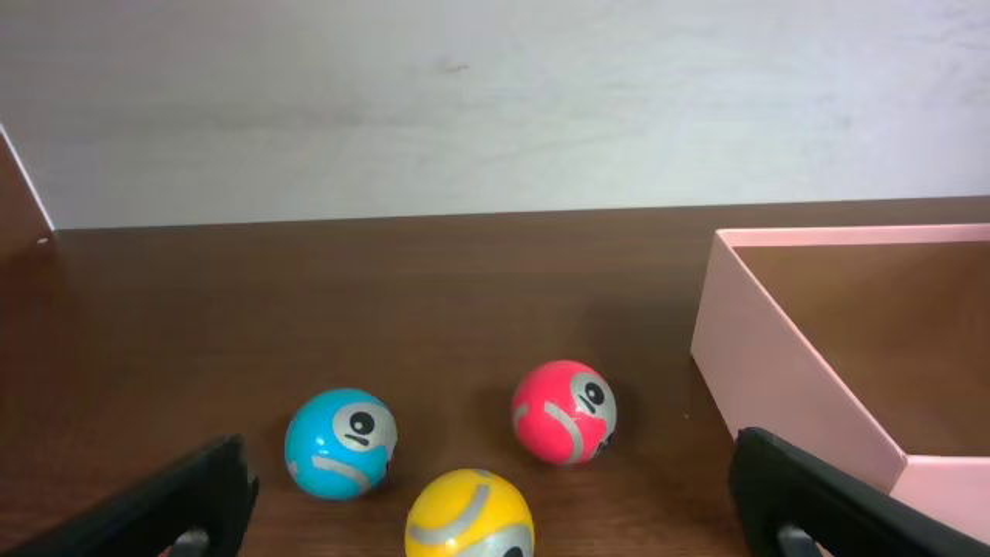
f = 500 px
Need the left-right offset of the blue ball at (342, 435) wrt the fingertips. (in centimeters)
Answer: left: 7.7
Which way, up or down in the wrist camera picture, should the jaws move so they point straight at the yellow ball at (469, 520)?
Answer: down
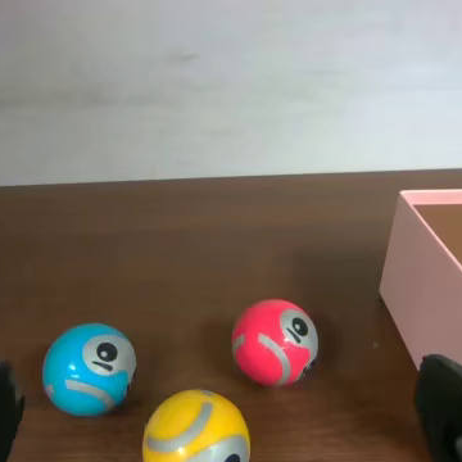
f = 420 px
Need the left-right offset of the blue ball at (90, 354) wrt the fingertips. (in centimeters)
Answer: left: 8.0
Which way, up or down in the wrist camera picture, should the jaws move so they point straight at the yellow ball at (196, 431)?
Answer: down
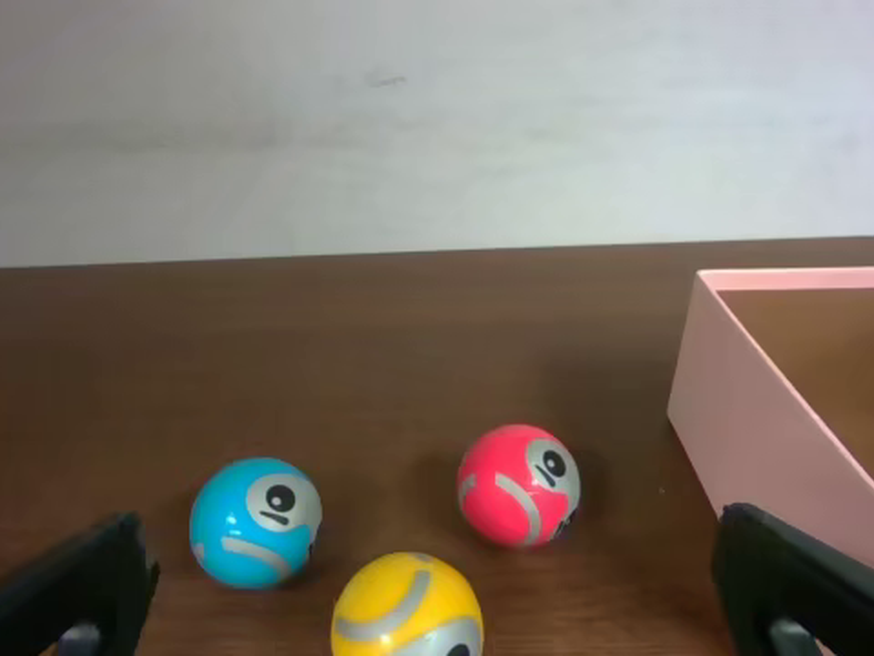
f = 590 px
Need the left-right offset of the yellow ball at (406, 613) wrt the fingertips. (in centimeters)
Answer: left: 1.1
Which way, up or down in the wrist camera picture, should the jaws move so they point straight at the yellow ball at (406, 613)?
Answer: down
